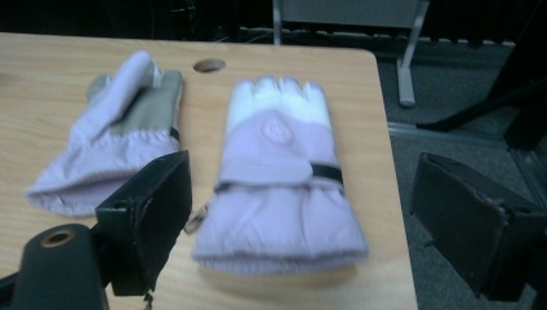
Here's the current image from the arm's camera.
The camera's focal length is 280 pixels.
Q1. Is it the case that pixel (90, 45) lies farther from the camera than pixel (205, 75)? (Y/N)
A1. Y.

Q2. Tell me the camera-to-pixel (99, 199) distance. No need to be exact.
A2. About 23 cm.

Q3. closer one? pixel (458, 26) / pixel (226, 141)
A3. Pixel (226, 141).

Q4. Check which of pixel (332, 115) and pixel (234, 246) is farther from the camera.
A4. Pixel (332, 115).

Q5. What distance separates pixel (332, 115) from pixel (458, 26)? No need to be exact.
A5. About 203 cm.

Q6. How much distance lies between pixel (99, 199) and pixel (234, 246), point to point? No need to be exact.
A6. About 13 cm.

